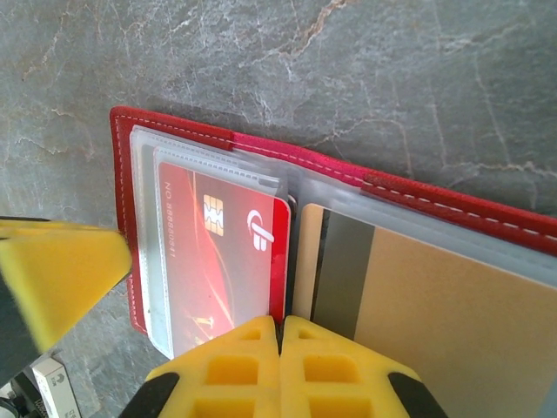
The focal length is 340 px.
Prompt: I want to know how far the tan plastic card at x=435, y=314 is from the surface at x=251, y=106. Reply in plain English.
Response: They're about 70 millimeters apart.

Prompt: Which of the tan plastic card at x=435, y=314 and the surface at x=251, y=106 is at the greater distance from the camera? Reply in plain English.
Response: That would be the surface at x=251, y=106.

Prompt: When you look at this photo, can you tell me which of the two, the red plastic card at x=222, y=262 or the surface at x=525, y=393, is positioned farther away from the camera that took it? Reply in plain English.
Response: the red plastic card at x=222, y=262

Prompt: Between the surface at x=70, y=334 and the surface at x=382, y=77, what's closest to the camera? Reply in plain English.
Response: The surface at x=382, y=77, I think.

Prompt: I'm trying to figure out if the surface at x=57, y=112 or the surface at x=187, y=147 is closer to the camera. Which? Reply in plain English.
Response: It looks like the surface at x=187, y=147 is nearer.

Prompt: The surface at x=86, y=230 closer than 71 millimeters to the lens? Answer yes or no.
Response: no

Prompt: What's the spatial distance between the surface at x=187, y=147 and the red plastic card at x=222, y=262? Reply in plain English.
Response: The distance is about 36 millimeters.

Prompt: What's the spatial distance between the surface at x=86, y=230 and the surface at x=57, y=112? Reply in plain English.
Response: Straight line: 86 millimeters.

